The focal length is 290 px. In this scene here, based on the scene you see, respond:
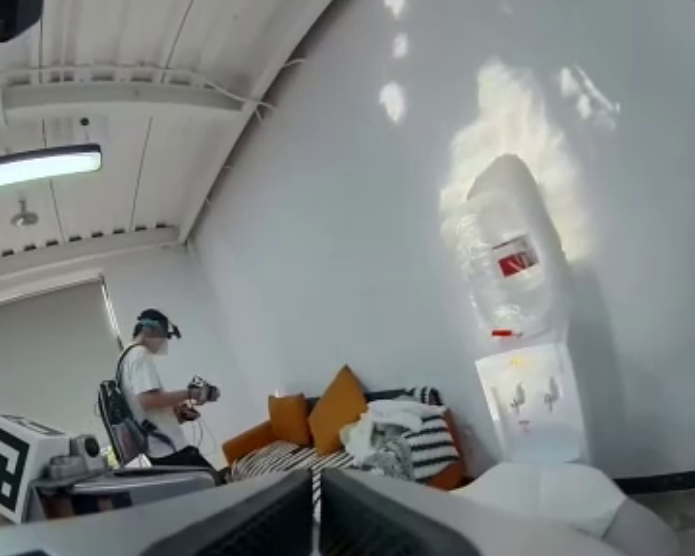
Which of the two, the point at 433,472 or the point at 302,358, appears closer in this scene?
the point at 433,472

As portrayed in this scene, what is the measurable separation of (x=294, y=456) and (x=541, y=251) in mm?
1769

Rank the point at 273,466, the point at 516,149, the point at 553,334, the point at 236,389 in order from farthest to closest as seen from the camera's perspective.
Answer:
the point at 236,389, the point at 273,466, the point at 516,149, the point at 553,334

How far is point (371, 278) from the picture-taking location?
61.68 inches

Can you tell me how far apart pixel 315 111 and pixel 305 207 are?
1.920ft

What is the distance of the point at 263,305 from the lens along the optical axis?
7.604ft

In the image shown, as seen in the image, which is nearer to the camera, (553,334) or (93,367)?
(553,334)

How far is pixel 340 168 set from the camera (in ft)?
5.24

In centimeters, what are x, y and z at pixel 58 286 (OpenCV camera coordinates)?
(-282.8, -2.1, 211.4)

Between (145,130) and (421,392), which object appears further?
(145,130)

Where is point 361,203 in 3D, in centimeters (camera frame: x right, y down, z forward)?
(7.8, -39.3, 153.8)

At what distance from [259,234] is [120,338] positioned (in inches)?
69.81

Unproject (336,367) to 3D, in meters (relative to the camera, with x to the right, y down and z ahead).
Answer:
(-0.066, 0.588, 1.843)

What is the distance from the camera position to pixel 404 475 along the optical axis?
930mm

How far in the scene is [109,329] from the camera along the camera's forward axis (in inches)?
92.27

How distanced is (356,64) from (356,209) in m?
0.78

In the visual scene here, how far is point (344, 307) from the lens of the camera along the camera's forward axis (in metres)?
1.73

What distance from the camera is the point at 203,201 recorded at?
2.61 meters

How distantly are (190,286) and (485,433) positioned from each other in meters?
3.04

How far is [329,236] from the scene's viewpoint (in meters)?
1.73

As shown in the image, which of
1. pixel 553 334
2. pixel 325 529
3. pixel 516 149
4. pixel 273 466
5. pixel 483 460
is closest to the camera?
pixel 325 529

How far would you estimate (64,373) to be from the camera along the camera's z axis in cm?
191.2

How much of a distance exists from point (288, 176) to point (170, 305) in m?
1.95
